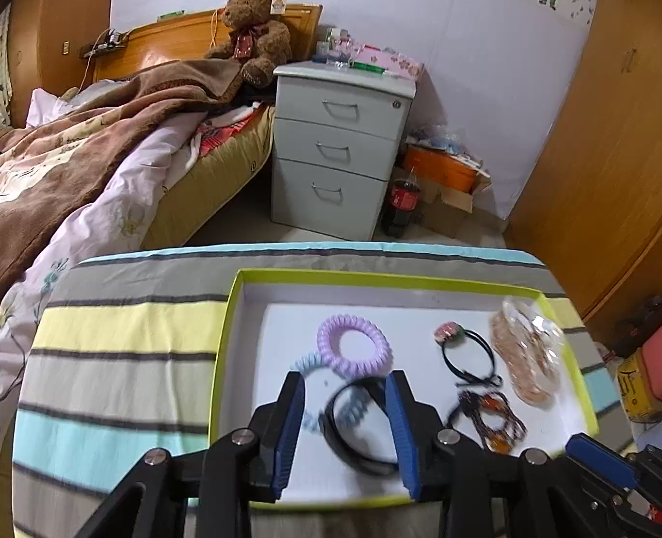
depth at the point at [416, 454]: 6.8 centimetres.
the point at [523, 335] depth from viewpoint: 19.4 centimetres.
direct distance the point at [523, 335]–the point at [416, 454]: 17.8 centimetres.
farther one between the point at [280, 85] and the point at [524, 493]: The point at [280, 85].
Euclidean the point at [532, 344]–the point at [364, 329]: 13.7 centimetres.
the point at [364, 329] distance from viewpoint: 21.7 centimetres.
farther object (the point at [527, 264] | the point at [532, 344]): The point at [527, 264].
